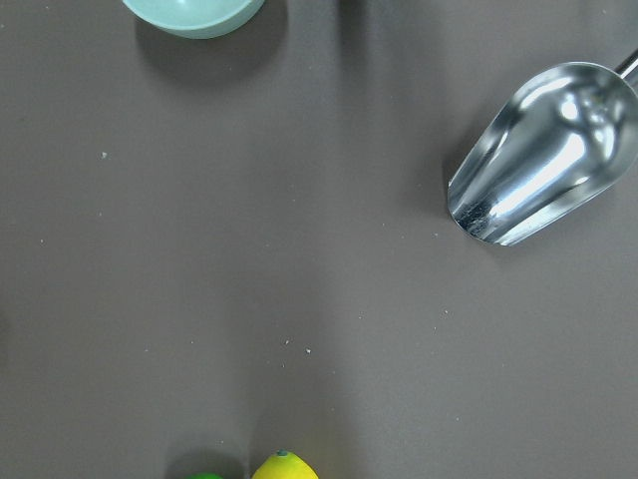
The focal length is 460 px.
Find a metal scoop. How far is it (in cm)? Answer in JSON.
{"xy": [561, 142], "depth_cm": 35.3}
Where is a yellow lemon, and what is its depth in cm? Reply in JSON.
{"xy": [284, 464], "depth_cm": 35.5}
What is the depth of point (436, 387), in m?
0.38
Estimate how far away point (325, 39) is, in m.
0.40
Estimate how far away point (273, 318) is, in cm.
39.3
